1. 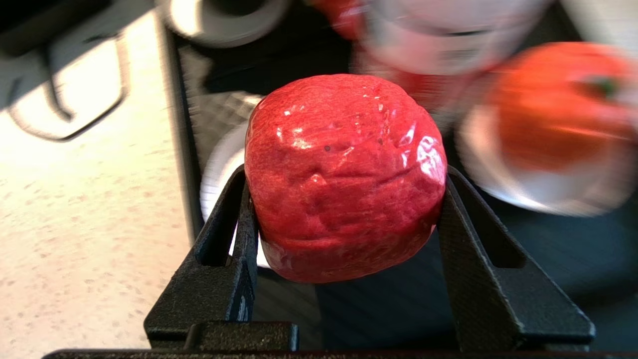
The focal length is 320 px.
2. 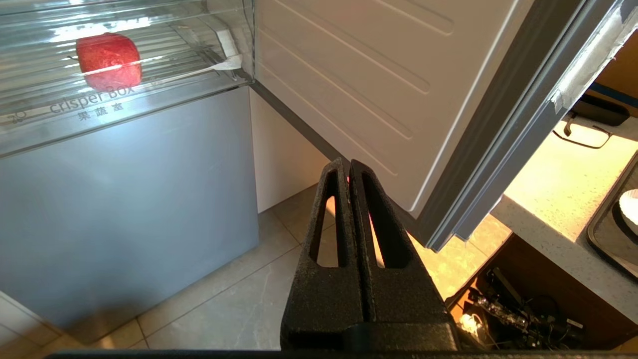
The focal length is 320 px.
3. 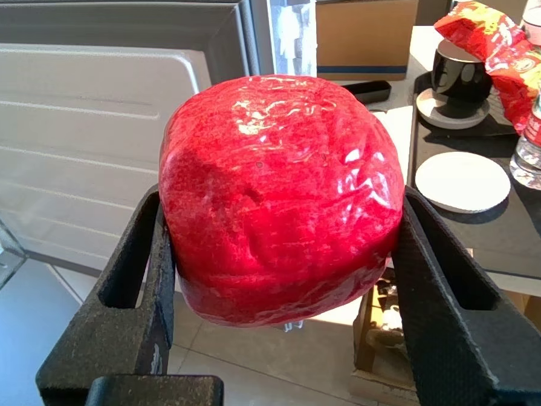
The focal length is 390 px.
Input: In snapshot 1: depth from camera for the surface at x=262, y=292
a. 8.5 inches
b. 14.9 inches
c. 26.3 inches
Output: a
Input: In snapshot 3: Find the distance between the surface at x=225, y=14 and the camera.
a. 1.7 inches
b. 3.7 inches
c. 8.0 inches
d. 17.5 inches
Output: c
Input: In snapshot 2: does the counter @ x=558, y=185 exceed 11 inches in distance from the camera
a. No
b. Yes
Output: b
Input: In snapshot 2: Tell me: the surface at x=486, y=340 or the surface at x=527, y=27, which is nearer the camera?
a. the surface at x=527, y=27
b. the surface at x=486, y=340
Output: a
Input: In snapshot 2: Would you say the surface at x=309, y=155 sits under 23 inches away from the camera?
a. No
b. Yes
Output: a
